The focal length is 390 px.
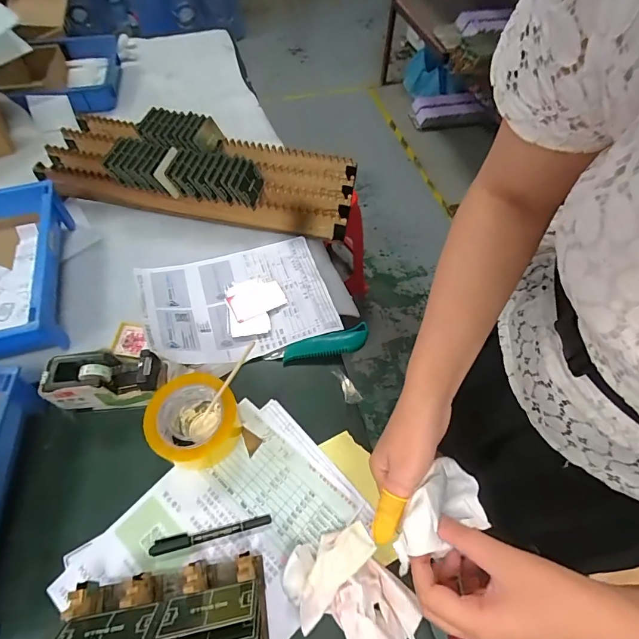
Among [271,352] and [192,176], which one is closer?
[271,352]

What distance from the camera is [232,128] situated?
97.7 centimetres

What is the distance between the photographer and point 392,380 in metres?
1.33

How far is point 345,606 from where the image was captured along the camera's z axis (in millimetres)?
399

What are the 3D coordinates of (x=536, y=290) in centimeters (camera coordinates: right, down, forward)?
(22.3, -3.0, 40.4)

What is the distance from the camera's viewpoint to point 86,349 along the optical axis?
607 mm

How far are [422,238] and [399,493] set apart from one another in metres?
1.50

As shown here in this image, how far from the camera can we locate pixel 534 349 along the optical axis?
1.286 ft

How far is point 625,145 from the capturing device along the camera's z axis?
0.18m

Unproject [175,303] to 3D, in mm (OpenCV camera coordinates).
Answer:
(-225, -25, 613)

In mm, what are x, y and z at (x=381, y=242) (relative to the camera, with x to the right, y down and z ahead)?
(265, -326, 1669)

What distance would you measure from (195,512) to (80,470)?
6.10 inches

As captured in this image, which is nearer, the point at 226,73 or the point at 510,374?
the point at 510,374

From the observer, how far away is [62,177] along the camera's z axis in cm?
69.4

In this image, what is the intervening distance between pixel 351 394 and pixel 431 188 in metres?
1.54

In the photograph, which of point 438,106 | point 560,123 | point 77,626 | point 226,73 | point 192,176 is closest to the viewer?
point 560,123

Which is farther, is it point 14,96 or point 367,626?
point 14,96

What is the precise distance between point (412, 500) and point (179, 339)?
39.0cm

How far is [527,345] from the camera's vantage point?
16.01 inches

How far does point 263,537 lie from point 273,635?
91mm

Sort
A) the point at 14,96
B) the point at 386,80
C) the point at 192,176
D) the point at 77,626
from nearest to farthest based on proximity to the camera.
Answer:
the point at 77,626 < the point at 192,176 < the point at 14,96 < the point at 386,80

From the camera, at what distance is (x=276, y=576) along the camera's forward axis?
1.431 ft

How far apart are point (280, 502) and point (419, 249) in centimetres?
136.9
